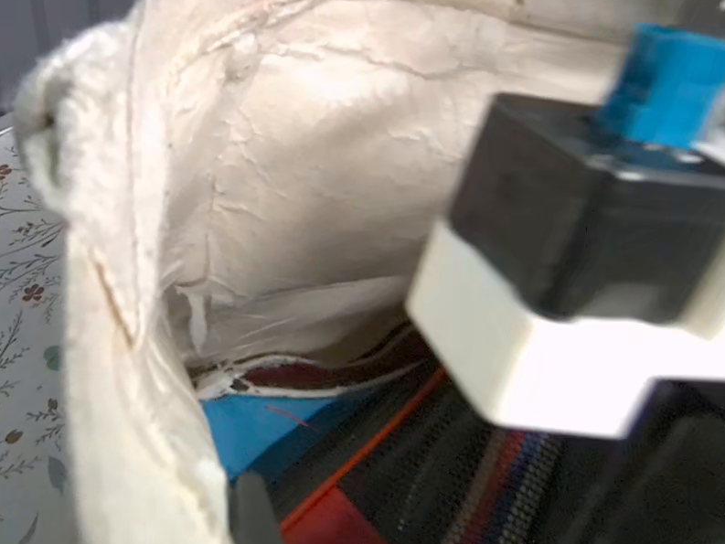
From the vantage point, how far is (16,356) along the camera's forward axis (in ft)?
1.256

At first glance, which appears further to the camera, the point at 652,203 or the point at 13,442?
the point at 13,442

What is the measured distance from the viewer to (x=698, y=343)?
0.378 ft

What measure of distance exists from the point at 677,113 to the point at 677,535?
0.319 feet

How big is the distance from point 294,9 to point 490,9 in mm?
63

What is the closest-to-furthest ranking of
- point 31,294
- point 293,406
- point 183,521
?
point 183,521 → point 293,406 → point 31,294

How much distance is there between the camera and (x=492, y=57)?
0.653ft

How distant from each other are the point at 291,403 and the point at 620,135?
0.572 ft

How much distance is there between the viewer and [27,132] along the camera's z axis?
87mm

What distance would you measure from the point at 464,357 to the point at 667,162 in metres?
0.040

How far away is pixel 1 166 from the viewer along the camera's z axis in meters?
0.466

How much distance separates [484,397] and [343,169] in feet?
0.380

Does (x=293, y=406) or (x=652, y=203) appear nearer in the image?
(x=652, y=203)

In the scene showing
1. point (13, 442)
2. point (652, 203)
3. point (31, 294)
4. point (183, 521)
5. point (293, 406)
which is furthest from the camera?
point (31, 294)

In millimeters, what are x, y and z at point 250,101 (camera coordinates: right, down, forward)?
(-32, -46, 171)

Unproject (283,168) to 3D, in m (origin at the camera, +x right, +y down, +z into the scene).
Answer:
(-0.026, -0.031, 0.197)

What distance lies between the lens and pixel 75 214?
0.081 metres

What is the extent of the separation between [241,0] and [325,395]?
0.154 m

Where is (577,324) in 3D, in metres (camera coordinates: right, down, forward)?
(0.029, 0.006, 0.100)

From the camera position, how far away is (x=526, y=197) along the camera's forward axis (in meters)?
0.100

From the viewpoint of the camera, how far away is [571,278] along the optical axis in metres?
0.096

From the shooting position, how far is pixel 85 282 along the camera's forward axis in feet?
0.252
